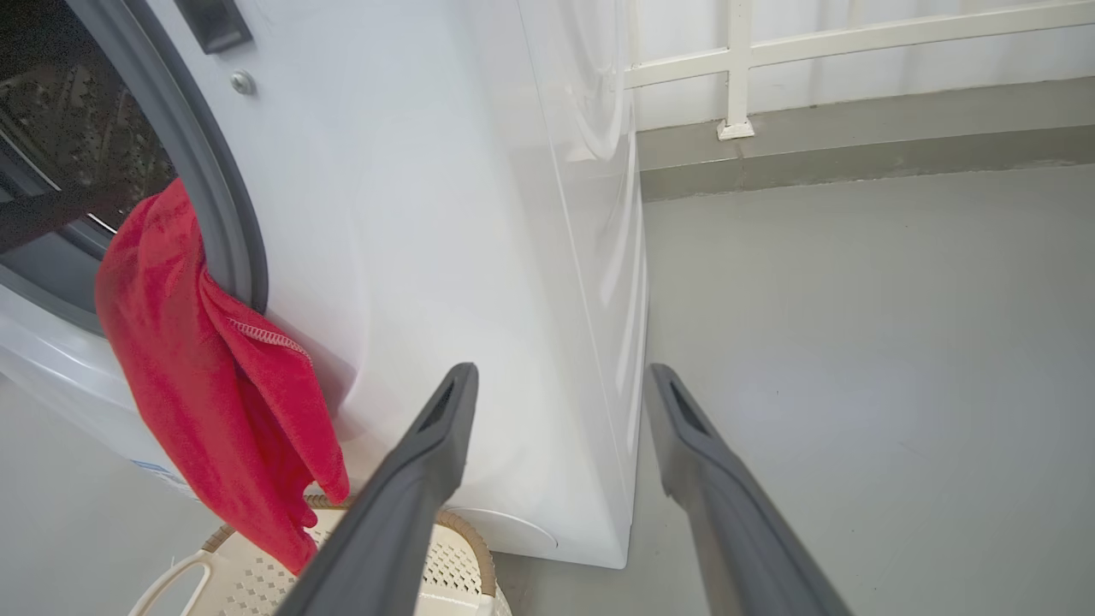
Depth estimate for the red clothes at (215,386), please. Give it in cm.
24.5 centimeters.

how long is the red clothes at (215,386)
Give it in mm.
216 millimeters.

